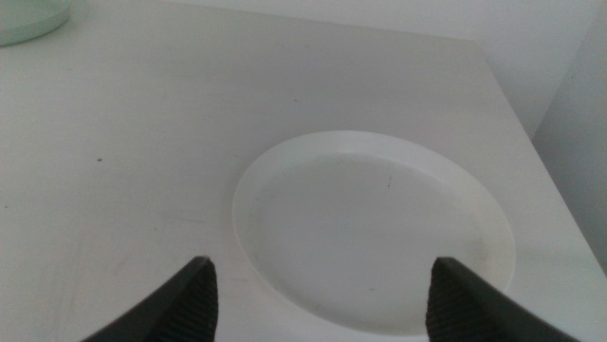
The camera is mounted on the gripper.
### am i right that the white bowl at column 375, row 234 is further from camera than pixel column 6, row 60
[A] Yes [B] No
B

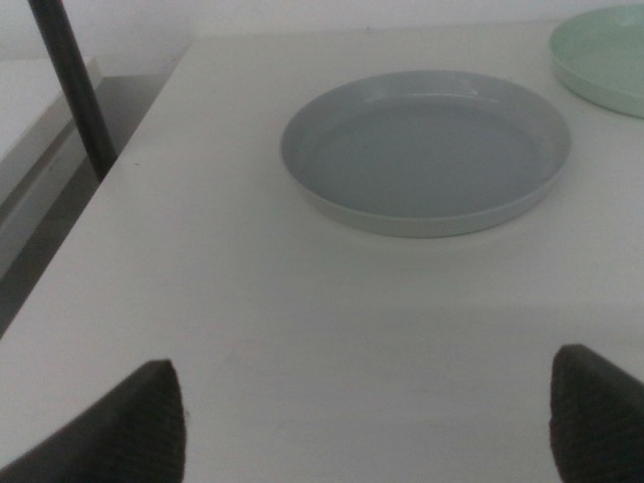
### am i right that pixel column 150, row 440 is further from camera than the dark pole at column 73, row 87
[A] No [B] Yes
A

